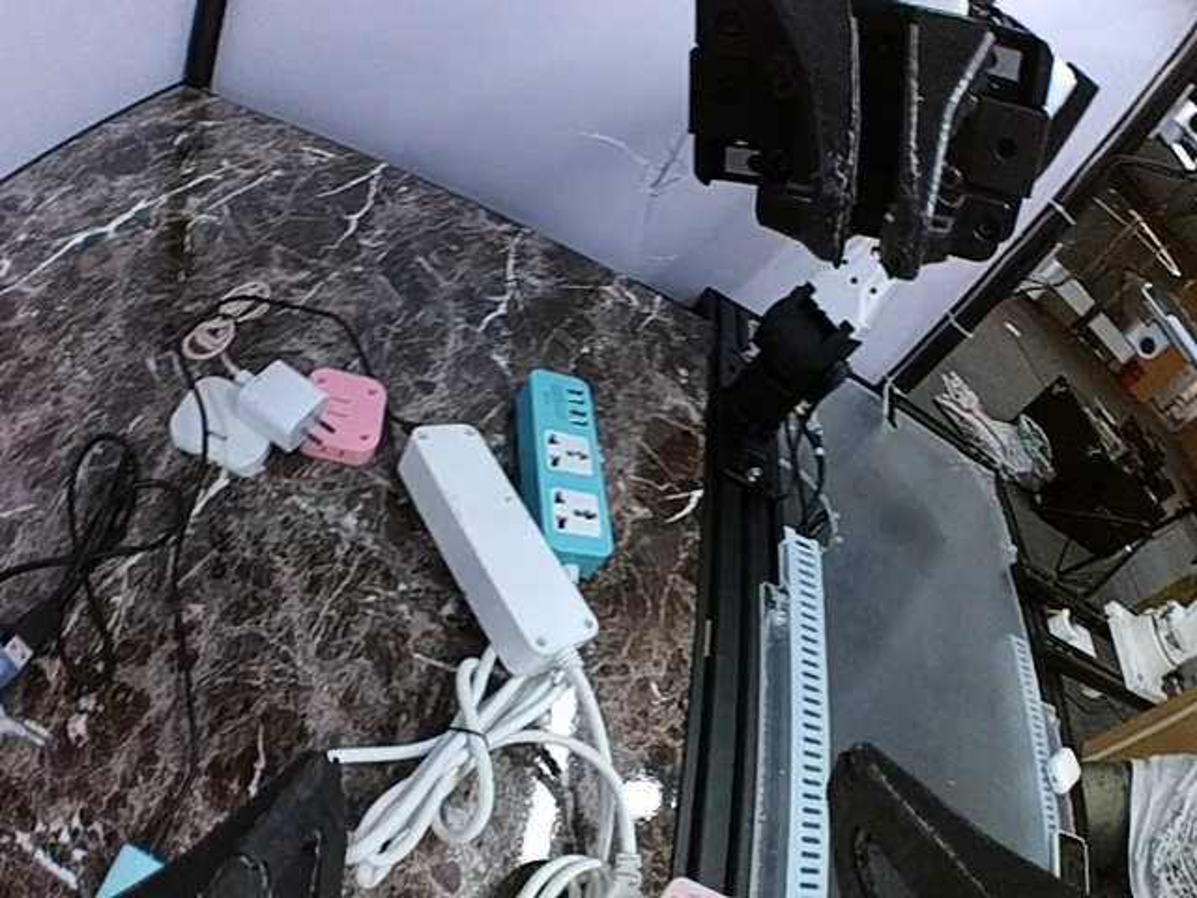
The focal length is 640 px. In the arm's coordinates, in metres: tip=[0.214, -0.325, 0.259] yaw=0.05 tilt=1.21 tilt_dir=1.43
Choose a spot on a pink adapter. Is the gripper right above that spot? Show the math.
Pink adapter: pixel (346, 438)
Going straight down, the gripper lands at: (384, 869)
Gap right in the picture ≈ -0.061 m
Gap up in the picture ≈ 0.247 m
Picture right, in the arm's axes = (cos(yaw), sin(yaw)) = (cos(0.05), sin(0.05)) = (0.999, 0.050)
Picture up, in the arm's axes = (-sin(yaw), cos(yaw)) = (-0.050, 0.999)
Move = gap right × picture right + gap up × picture up = -0.061 × (0.999, 0.050) + 0.247 × (-0.050, 0.999) = (-0.073, 0.244) m
Goal = tip + move = (0.214, -0.325) + (-0.073, 0.244) = (0.141, -0.081) m
Distance to move = √((-0.073)² + 0.244²) = 0.255 m
Lined up (within 0.02 m)? 0.255 ≥ 0.02, so no
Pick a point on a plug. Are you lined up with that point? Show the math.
Plug: pixel (281, 403)
Going straight down, the gripper lands at: (384, 869)
Gap right in the picture ≈ -0.105 m
Gap up in the picture ≈ 0.238 m
Picture right, in the arm's axes = (cos(yaw), sin(yaw)) = (cos(0.05), sin(0.05)) = (0.999, 0.050)
Picture up, in the arm's axes = (-sin(yaw), cos(yaw)) = (-0.050, 0.999)
Move = gap right × picture right + gap up × picture up = -0.105 × (0.999, 0.050) + 0.238 × (-0.050, 0.999) = (-0.117, 0.233) m
Goal = tip + move = (0.214, -0.325) + (-0.117, 0.233) = (0.097, -0.092) m
Distance to move = √((-0.117)² + 0.233²) = 0.261 m
Lined up (within 0.02 m)? 0.261 ≥ 0.02, so no
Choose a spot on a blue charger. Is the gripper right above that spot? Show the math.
Blue charger: pixel (563, 487)
Going straight down, the gripper lands at: (384, 869)
Gap right in the picture ≈ 0.084 m
Gap up in the picture ≈ 0.250 m
Picture right, in the arm's axes = (cos(yaw), sin(yaw)) = (cos(0.05), sin(0.05)) = (0.999, 0.050)
Picture up, in the arm's axes = (-sin(yaw), cos(yaw)) = (-0.050, 0.999)
Move = gap right × picture right + gap up × picture up = 0.084 × (0.999, 0.050) + 0.250 × (-0.050, 0.999) = (0.071, 0.254) m
Goal = tip + move = (0.214, -0.325) + (0.071, 0.254) = (0.285, -0.071) m
Distance to move = √(0.071² + 0.254²) = 0.264 m
Lined up (within 0.02 m)? 0.264 ≥ 0.02, so no
